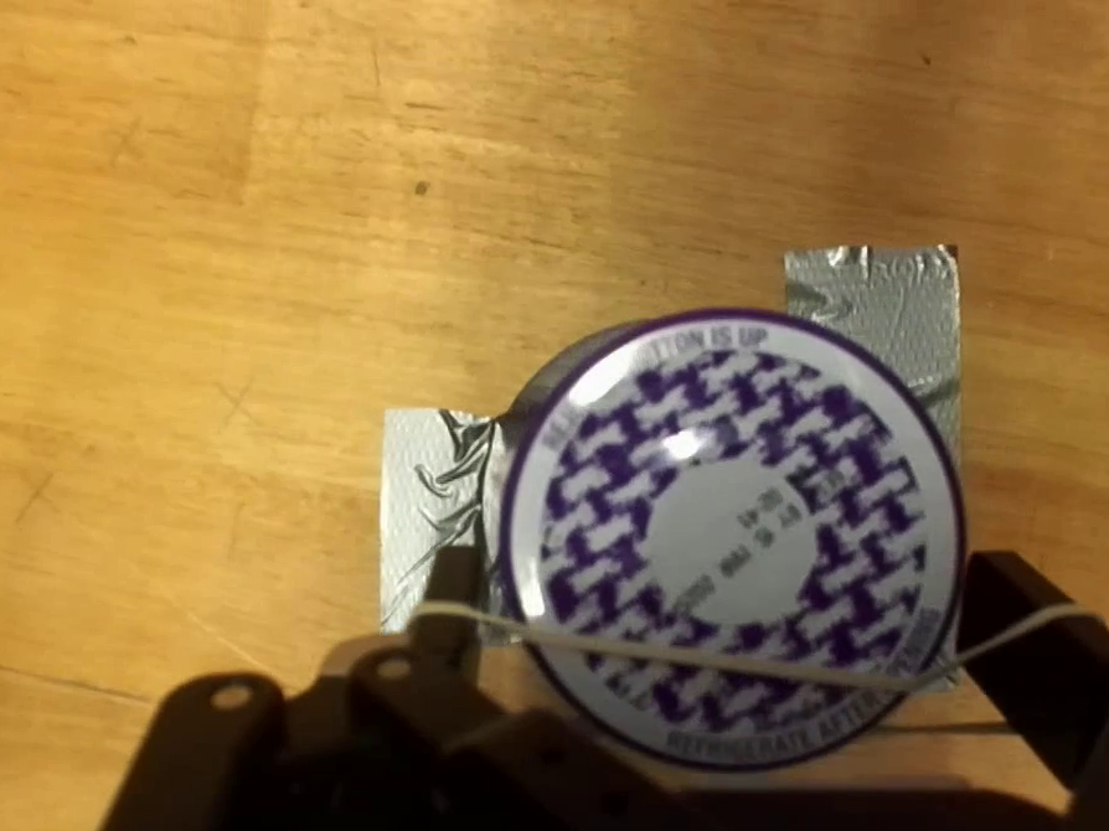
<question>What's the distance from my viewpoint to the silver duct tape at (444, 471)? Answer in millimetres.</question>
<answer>267 mm</answer>
